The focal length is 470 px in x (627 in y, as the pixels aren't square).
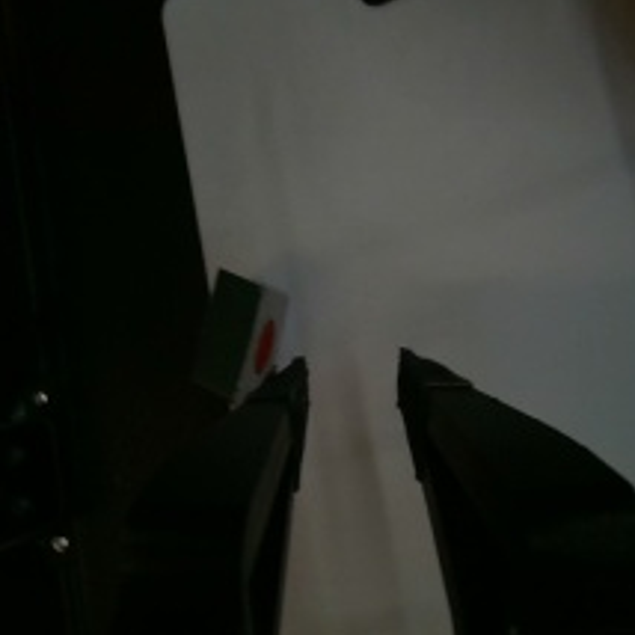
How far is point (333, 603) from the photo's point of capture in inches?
8.58

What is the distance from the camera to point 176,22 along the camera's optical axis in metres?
0.254

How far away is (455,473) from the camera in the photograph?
0.098 meters

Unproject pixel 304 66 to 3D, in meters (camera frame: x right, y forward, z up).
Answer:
(-0.007, 0.234, 0.095)

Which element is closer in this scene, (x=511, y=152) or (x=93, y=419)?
(x=511, y=152)

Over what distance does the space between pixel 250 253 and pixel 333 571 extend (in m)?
0.123

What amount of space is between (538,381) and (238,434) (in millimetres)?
151

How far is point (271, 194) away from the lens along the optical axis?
23.5 cm

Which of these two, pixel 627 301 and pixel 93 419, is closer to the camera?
pixel 627 301

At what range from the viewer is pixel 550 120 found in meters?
0.203

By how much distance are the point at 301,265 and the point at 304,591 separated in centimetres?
11.8

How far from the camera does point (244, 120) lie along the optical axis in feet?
0.791

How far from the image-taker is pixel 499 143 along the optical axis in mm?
208

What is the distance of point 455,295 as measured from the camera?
0.689 feet

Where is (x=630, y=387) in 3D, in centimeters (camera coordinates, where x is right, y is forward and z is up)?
(13.0, 19.0, -2.2)

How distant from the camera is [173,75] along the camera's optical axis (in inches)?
9.96

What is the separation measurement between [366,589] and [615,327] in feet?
0.457

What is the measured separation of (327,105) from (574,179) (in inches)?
4.56

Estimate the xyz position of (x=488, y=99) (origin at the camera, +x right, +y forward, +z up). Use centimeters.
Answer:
(7.8, 21.0, 7.4)

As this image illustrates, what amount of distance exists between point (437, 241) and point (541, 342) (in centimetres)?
5.6
